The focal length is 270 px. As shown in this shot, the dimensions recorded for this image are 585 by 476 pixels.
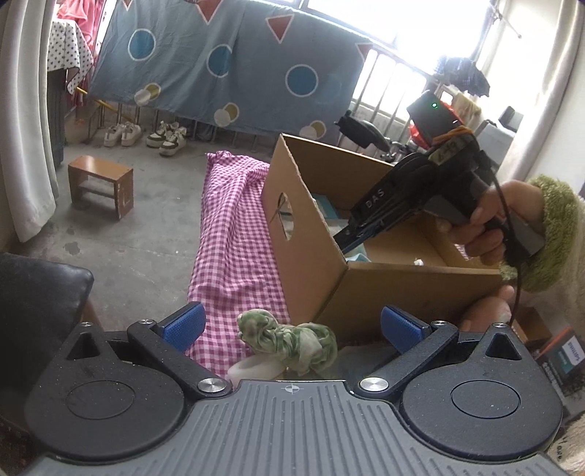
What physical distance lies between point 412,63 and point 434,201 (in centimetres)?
178.6

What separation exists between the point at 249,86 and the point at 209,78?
25.2cm

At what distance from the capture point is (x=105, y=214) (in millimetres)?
906

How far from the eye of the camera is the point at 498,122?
132.6cm

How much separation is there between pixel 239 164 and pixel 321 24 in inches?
54.30

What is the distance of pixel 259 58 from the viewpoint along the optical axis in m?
1.354

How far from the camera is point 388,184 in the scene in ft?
0.695

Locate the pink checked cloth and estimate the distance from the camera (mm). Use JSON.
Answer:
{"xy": [234, 227], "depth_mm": 350}

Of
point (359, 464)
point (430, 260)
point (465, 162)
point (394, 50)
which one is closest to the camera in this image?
point (359, 464)

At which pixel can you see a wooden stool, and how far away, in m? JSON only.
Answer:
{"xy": [100, 185], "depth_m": 0.887}

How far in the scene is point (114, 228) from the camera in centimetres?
87.4

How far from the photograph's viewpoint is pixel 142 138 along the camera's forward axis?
147.2 centimetres

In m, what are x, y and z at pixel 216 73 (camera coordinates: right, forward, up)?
(-0.457, 1.363, 1.000)

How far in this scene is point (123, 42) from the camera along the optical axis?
3.581ft

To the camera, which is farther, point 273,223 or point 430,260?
point 430,260

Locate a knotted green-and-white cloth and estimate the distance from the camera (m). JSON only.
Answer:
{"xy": [293, 340], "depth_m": 0.194}

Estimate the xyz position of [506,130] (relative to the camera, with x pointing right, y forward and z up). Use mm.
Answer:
(1366, 1250, 711)

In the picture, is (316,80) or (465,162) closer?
(465,162)

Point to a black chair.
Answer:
[37, 304]

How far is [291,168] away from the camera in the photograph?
316mm

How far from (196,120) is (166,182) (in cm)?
58.1

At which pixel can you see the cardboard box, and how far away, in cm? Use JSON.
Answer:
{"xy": [304, 227], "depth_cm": 26.6}
